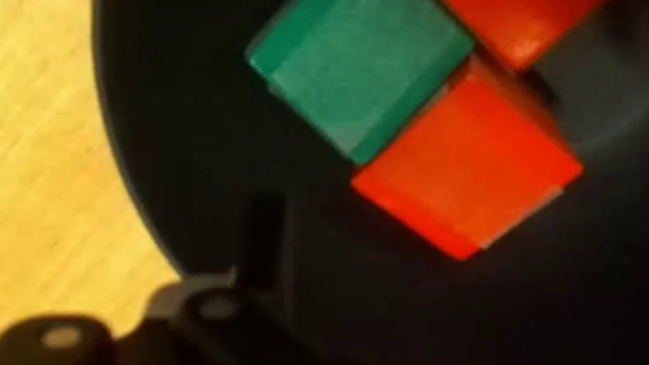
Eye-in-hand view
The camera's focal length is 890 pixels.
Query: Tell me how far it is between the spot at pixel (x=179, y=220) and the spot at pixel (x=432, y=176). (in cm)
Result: It comes to 5.8 centimeters.
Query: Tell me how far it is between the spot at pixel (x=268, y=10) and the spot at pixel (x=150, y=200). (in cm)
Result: It comes to 5.7 centimeters.
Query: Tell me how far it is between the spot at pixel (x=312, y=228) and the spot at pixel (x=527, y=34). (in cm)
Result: It comes to 7.5 centimeters.
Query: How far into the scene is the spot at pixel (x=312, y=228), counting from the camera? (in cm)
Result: Roughly 23.0 centimeters from the viewpoint.
